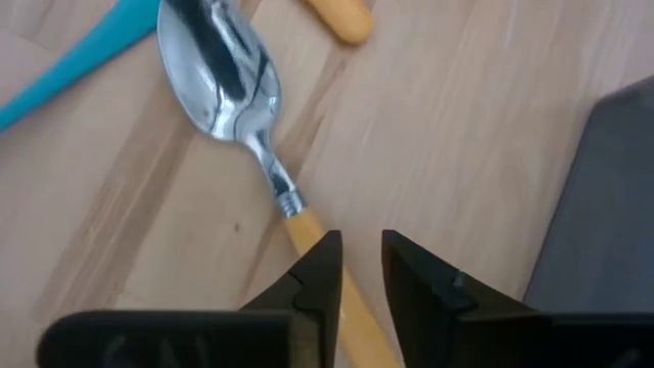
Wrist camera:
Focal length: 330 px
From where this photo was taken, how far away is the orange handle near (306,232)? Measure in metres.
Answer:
0.140 m.
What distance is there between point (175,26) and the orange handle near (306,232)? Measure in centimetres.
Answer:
9.8 cm.
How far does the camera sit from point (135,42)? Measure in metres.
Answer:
0.139 m.
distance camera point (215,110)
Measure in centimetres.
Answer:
13.6 cm.
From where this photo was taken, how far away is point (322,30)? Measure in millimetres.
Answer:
152 mm.
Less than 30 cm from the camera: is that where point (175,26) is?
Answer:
Yep.
